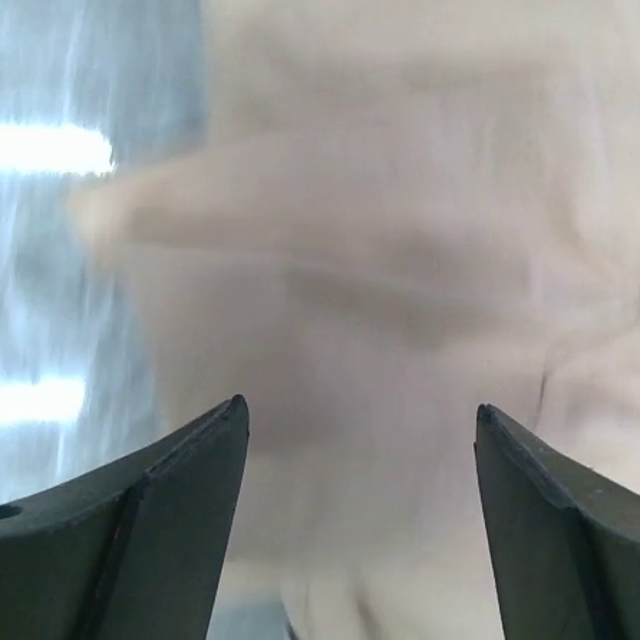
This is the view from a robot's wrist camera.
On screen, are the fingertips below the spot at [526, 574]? No.
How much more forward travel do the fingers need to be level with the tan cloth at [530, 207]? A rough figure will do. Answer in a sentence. It's 10 cm.
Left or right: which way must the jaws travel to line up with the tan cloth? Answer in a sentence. Pretty sure it's right.
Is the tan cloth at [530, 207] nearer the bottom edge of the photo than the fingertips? No.
